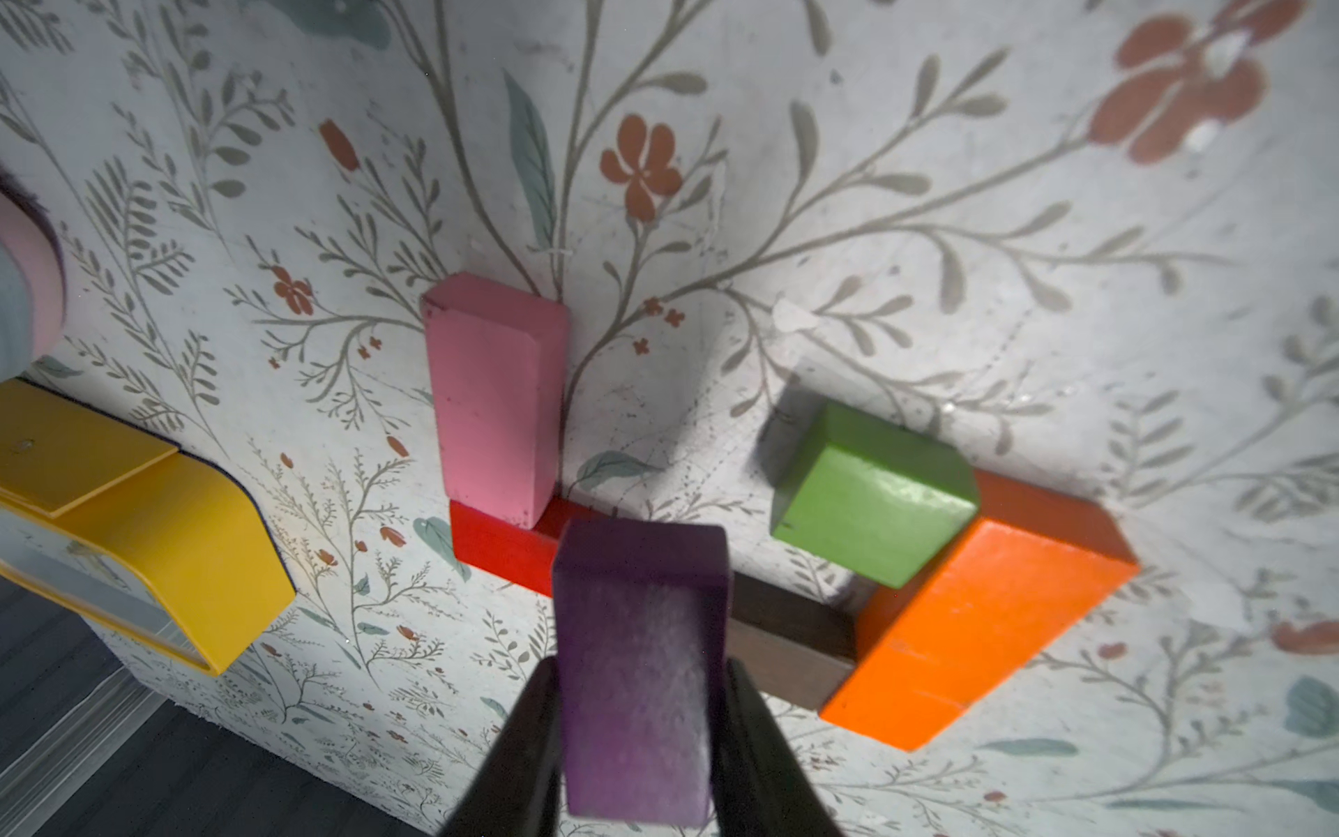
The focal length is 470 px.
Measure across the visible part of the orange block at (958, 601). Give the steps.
Actual span ≈ 9.1 cm
Endpoints: (820, 715), (1083, 500)
Span in the image = √((1083 - 820)² + (715 - 500)²) = 340 px
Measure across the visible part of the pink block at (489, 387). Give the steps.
Actual span ≈ 6.1 cm
Endpoints: (480, 510), (497, 283)
Span in the image = √((497 - 480)² + (510 - 283)²) = 228 px
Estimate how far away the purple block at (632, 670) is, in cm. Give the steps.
Actual span ≈ 2.8 cm
Endpoints: (558, 666), (722, 677)
Span in the image = √((722 - 558)² + (677 - 666)²) = 164 px
Distance = focal length · actual span / span in the image = 470 · 2.8 / 164 = 8.0 cm
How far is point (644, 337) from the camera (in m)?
0.108
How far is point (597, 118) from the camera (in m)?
0.086
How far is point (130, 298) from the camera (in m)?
0.155
